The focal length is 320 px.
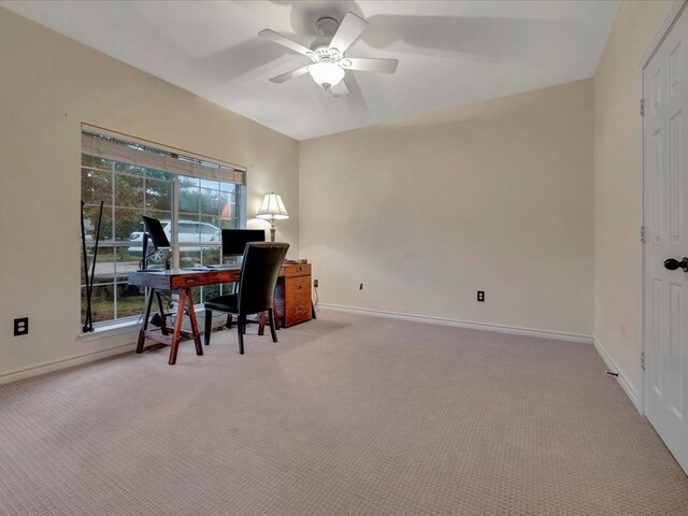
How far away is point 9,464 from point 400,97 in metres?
3.90

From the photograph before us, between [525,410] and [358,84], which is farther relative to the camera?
[358,84]

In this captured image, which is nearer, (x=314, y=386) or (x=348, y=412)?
(x=348, y=412)

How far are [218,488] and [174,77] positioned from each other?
333 centimetres

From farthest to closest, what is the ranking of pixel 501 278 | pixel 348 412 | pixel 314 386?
pixel 501 278 > pixel 314 386 > pixel 348 412

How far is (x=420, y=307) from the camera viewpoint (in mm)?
3969

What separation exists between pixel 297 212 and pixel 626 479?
436cm

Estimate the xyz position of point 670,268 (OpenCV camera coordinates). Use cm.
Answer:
(142, 4, 141)

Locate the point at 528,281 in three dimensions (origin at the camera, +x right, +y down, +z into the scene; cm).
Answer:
(191, 24, 336)

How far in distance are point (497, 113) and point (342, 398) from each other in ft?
10.8

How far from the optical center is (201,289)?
147 inches

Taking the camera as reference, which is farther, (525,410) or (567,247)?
(567,247)

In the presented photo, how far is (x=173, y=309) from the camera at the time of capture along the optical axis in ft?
11.4

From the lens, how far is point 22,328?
2.28m

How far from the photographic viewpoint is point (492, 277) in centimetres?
354

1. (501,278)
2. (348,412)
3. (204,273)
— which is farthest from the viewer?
(501,278)

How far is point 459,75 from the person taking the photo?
9.89 ft

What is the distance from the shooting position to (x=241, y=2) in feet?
6.93

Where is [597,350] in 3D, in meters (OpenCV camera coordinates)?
(2.23, 0.82, 2.84)

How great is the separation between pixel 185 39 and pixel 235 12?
548 mm

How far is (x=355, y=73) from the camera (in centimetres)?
296

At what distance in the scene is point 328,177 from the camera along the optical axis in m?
4.67

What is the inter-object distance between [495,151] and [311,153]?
8.30ft
